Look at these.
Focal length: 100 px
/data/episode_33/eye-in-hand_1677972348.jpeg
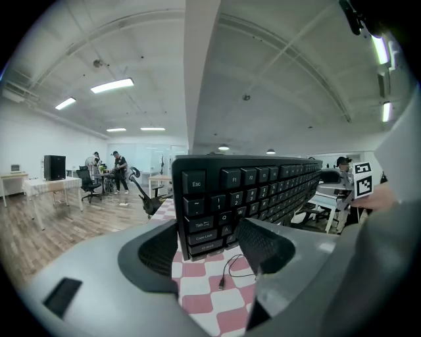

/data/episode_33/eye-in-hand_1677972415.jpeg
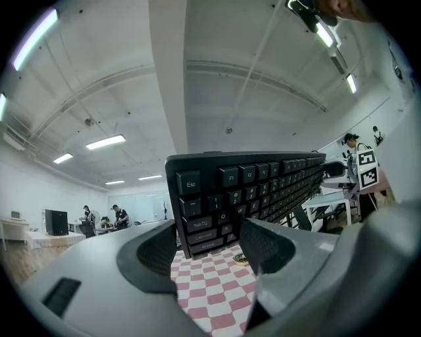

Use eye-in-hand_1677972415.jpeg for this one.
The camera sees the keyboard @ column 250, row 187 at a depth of 0.09 m.
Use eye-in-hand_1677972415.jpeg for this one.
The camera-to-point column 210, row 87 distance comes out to 1.98 m.
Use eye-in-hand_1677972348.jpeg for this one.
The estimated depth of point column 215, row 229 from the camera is 0.09 m.
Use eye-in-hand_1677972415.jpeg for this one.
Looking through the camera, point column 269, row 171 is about 0.10 m away.
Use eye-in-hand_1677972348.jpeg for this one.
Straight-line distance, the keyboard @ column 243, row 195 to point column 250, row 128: 5.31 m.
